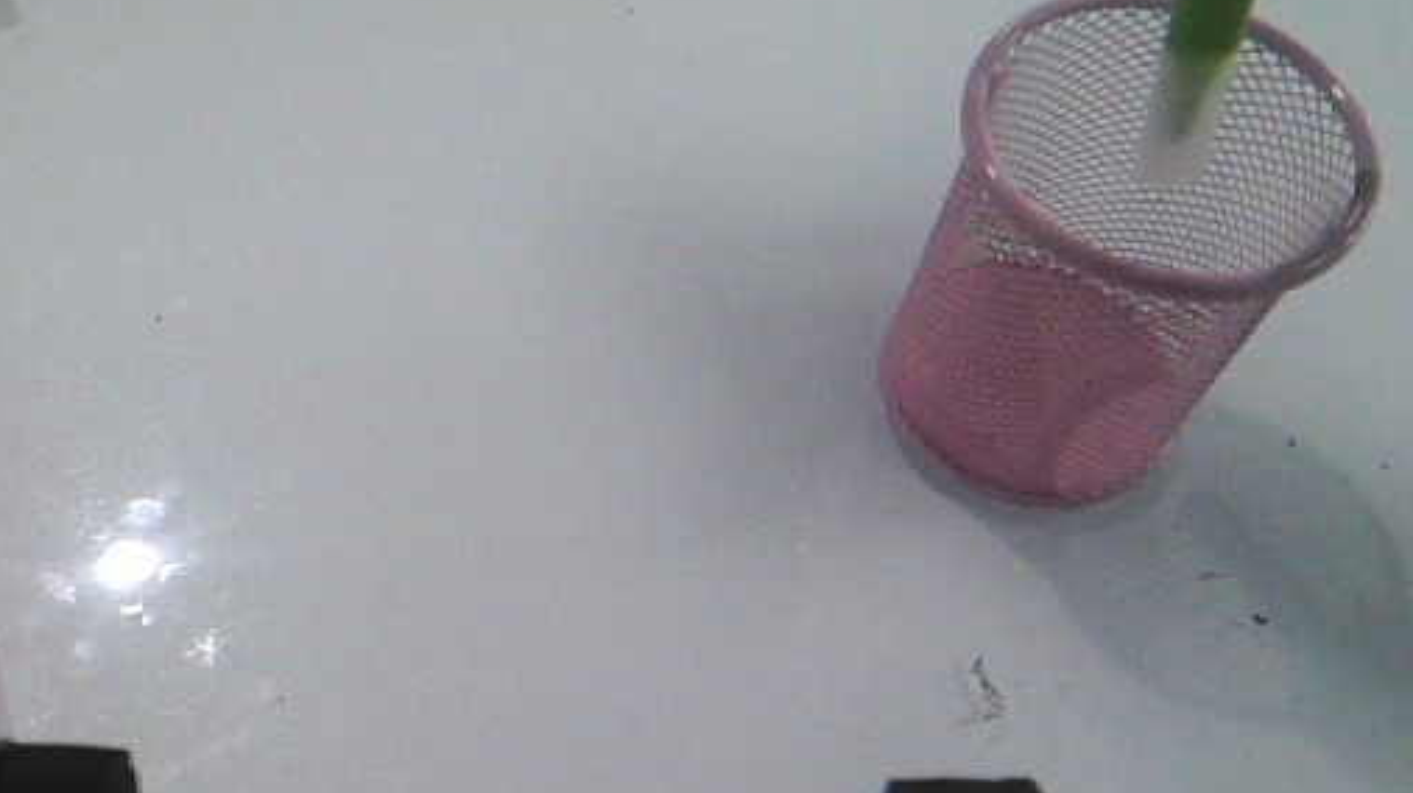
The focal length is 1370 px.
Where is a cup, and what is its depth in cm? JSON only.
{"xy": [1084, 297], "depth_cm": 29.8}
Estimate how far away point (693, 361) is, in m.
0.393
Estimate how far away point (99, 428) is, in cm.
38.2
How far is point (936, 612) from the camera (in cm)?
35.6
